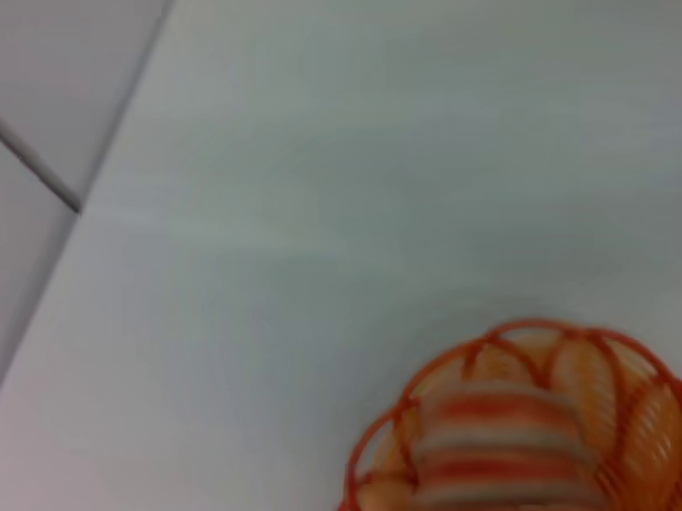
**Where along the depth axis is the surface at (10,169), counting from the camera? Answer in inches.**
15.0

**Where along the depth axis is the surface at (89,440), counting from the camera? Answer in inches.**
14.1

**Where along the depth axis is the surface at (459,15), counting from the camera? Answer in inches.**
16.6

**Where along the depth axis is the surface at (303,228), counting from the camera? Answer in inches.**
15.1

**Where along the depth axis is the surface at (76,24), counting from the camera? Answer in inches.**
16.3

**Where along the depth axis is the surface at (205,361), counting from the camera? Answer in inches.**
14.3

